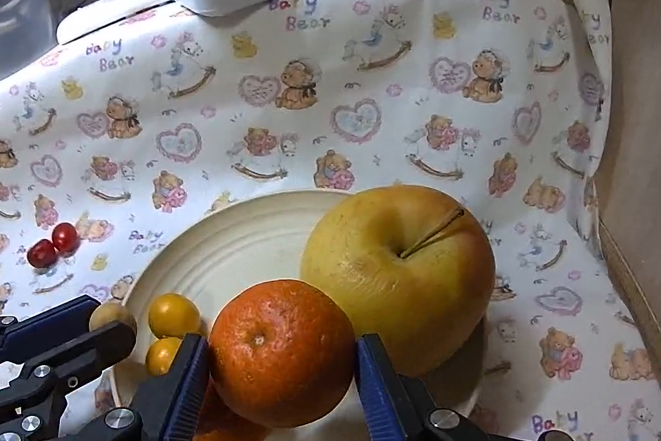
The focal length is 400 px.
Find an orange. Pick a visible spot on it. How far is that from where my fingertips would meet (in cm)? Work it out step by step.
Where the fingertips would meet: at (285, 349), depth ≈ 12.9 cm
Orange: at (283, 348), depth ≈ 10.8 cm
Forward = object depth - fingertip depth = 10.8 - 12.9 = -2.1 cm
Right of the fingertips ≈ -0.1 cm
Down from the fingertips ≈ -0.6 cm
Distance = √(forward² + right² + down²) = √((-2.1)² + (-0.1)² + (-0.6)²) = 2.2 cm
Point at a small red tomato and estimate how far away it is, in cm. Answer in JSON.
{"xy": [41, 255], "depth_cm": 27.9}
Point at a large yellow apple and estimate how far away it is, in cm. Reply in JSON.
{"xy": [426, 299], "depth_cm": 13.5}
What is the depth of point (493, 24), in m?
0.206
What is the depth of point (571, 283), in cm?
22.1
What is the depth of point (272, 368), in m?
0.106
